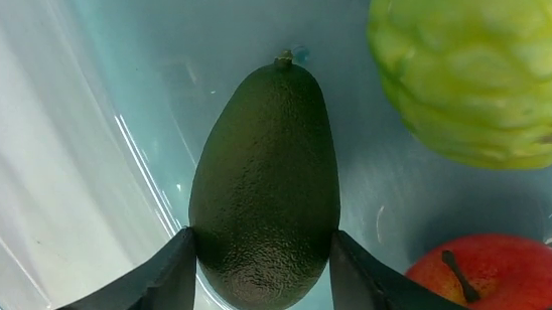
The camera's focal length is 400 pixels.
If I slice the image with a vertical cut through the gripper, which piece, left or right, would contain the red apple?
right
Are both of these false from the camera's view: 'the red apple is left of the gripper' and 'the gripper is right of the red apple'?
yes
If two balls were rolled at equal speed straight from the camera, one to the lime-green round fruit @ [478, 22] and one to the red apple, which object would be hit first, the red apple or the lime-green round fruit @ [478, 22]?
the lime-green round fruit
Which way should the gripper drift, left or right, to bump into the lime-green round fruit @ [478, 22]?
right
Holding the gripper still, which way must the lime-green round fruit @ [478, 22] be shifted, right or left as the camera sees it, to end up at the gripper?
left
